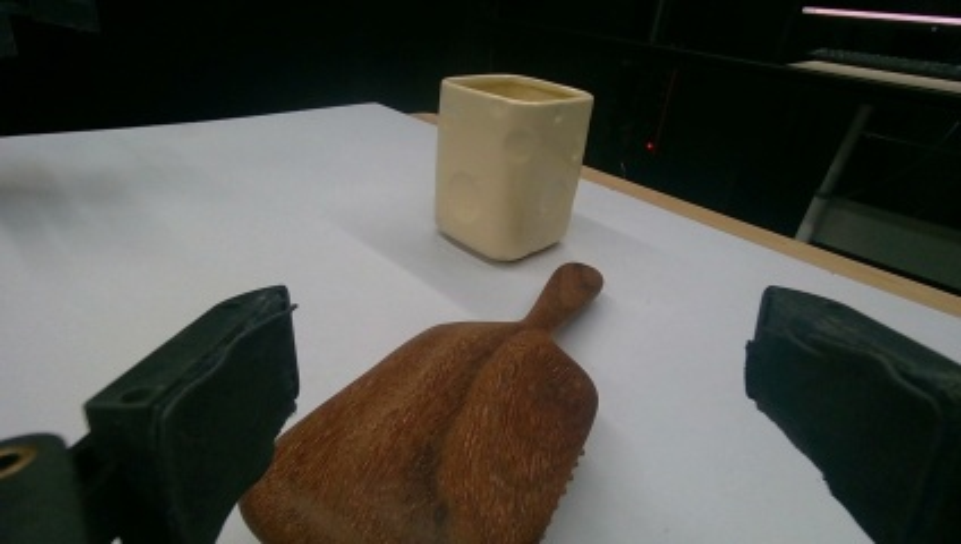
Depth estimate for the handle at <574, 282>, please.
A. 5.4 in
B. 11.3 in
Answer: B
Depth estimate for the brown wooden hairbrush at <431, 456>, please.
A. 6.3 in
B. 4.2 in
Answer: A
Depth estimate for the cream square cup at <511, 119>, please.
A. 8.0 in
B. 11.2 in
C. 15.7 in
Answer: B
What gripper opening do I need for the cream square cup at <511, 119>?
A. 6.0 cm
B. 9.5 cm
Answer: B
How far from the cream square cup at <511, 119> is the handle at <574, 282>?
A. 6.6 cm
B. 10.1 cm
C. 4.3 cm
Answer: B
